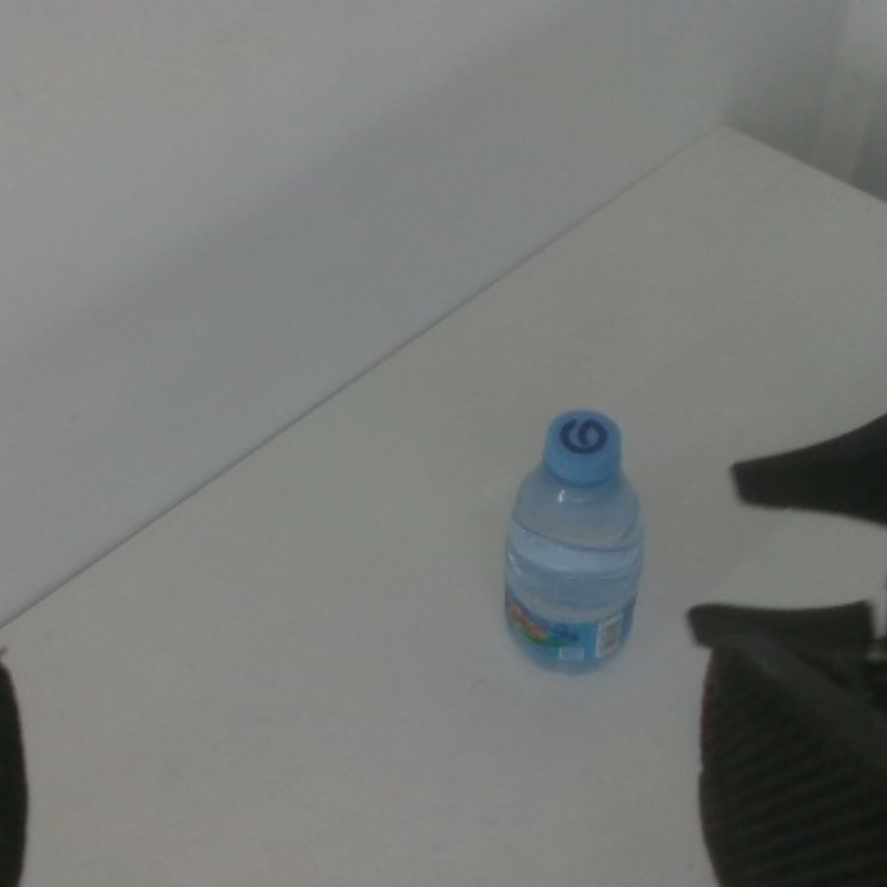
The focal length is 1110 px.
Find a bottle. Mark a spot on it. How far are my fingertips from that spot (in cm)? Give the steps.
Where the fingertips would meet: pixel (361, 734), depth ≈ 11.9 cm
Bottle: pixel (575, 540), depth ≈ 50.1 cm
Forward = object depth - fingertip depth = 50.1 - 11.9 = 38.2 cm
Right of the fingertips ≈ 10.9 cm
Down from the fingertips ≈ 1.2 cm
Total distance = √(forward² + right² + down²) = √(38.2² + 10.9² + 1.2²) = 39.7 cm
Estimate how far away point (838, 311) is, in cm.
71.8
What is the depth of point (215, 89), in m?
0.537
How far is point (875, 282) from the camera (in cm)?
73.0
